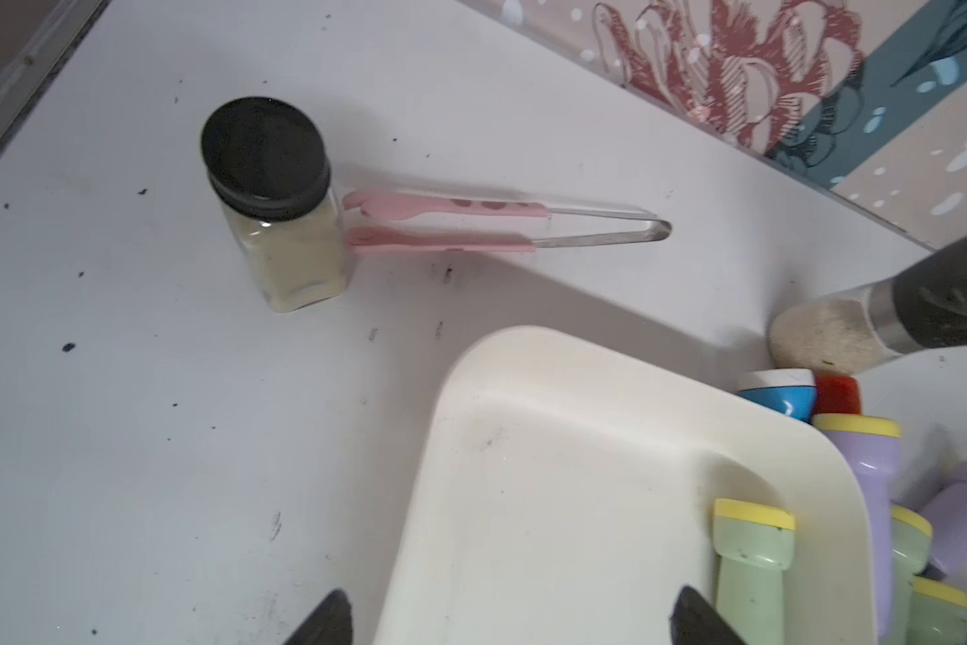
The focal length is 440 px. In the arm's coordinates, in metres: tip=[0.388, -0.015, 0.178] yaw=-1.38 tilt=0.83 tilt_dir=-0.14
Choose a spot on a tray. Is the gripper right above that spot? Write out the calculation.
Tray: at (530, 503)
Going straight down, the gripper lands at: (410, 546)
Error right in the image: about 0.069 m
Error up in the image: about 0.020 m
Image right, in the arm's axes = (cos(yaw), sin(yaw)) = (cos(-1.38), sin(-1.38)) = (0.190, -0.982)
Image up, in the arm's axes = (-sin(yaw), cos(yaw)) = (0.982, 0.190)
Move = error right * image right + error up * image up = 0.069 * (0.190, -0.982) + 0.020 * (0.982, 0.190) = (0.033, -0.064) m
Target = tip + move = (0.388, -0.015) + (0.033, -0.064) = (0.421, -0.079) m
Distance to move = sqrt(0.033^2 + (-0.064)^2) = 0.072 m
Lined up (within 0.02 m)? 0.072 >= 0.02, so no
